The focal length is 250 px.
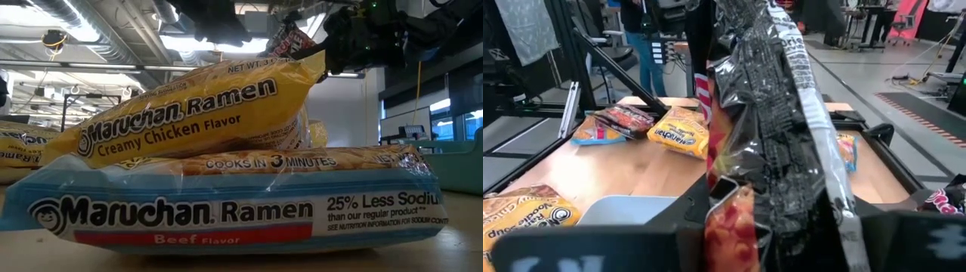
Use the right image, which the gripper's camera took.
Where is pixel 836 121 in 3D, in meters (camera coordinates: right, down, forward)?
(0.292, -0.036, 0.630)

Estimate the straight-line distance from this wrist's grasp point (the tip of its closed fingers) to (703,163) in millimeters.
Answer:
393

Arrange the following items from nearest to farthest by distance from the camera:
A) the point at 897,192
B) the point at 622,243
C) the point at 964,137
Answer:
the point at 622,243
the point at 897,192
the point at 964,137

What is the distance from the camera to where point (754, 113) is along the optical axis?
0.075 metres

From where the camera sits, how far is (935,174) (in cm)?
177.3

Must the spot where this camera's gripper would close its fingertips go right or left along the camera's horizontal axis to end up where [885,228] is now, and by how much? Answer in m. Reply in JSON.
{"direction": "right", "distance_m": 0.017}

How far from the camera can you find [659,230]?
0.035 metres

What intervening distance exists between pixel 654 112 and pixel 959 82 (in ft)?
11.804

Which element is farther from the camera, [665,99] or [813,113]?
[665,99]

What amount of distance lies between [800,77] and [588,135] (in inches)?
23.04

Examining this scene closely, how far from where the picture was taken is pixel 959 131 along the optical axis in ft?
7.689

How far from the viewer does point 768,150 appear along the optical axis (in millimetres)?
71

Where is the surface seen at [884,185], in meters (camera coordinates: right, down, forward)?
(0.290, 0.090, 0.435)

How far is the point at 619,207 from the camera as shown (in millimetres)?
309

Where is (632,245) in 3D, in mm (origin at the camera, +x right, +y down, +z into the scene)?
(-14, 16, 36)

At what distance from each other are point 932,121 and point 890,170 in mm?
2778

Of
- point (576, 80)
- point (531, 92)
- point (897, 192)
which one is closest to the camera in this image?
point (897, 192)

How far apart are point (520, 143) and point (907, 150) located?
3342 mm

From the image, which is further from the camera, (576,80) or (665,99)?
(665,99)

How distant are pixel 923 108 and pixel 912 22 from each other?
2.470m

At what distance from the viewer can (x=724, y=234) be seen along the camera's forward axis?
61 mm

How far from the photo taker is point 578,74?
617 mm

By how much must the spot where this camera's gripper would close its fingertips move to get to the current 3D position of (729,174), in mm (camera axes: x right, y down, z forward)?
(-9, -7, -37)

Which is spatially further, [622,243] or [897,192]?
[897,192]

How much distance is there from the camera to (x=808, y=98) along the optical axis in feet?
0.224

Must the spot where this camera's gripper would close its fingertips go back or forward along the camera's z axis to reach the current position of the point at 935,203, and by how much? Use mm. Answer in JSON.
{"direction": "forward", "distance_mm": 165}

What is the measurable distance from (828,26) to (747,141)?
15.1 cm
